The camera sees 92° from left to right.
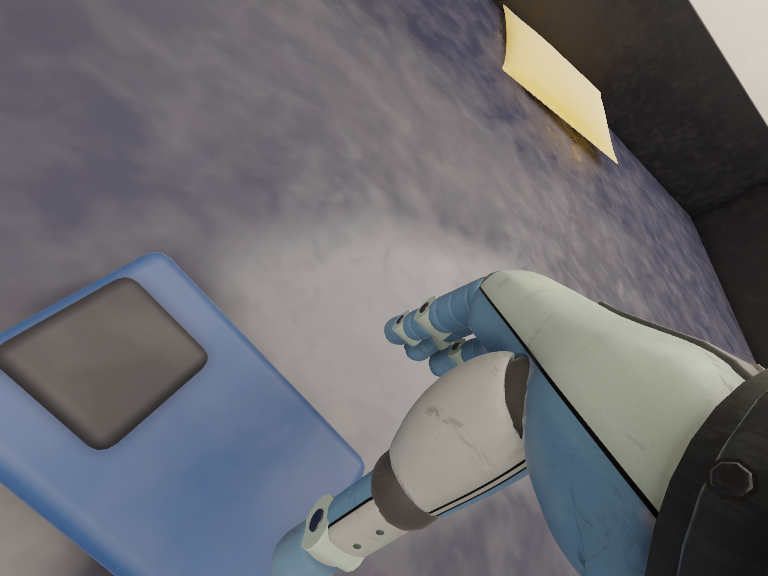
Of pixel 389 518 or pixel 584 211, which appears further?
pixel 584 211

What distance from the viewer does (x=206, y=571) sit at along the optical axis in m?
0.135

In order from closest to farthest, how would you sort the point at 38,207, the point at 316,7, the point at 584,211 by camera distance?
the point at 38,207 < the point at 316,7 < the point at 584,211

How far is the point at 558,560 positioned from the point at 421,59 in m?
0.594

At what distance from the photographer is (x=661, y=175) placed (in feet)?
3.935

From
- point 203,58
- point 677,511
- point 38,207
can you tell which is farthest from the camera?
point 203,58

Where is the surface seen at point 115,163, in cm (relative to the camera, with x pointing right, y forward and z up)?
(-15.9, 22.1, 7.4)

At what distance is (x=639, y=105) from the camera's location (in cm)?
103.6

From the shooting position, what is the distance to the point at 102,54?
244 millimetres

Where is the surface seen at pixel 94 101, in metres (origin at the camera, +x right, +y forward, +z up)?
(-0.177, 0.228, 0.114)

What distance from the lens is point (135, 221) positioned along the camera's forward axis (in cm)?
21.4

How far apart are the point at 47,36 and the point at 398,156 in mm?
278

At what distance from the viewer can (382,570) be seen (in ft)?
0.715

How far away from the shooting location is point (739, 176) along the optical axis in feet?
3.818

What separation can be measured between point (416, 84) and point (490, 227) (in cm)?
21.4

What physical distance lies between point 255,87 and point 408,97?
0.699 ft

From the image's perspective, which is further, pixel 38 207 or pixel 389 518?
pixel 38 207

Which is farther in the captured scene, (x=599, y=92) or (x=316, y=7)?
(x=599, y=92)

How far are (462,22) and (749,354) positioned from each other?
110.9 cm

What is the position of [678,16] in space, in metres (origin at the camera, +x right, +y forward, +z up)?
(0.681, 0.865, 0.628)

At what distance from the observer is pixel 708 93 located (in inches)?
38.86

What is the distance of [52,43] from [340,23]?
30.4cm

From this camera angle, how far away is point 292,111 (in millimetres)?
329
